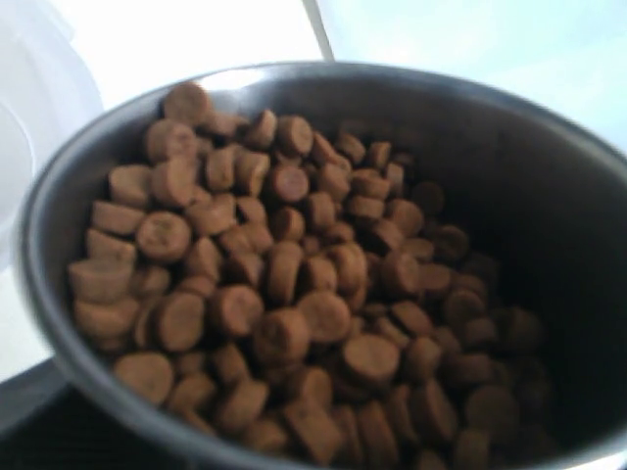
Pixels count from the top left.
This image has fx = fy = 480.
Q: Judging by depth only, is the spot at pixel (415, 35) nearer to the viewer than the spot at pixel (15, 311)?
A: no
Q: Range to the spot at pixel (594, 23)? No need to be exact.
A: 15 in
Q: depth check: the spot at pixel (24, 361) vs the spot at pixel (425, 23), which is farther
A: the spot at pixel (425, 23)
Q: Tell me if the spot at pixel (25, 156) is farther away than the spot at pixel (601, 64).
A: no
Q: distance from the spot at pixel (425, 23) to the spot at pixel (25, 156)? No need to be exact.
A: 14 in
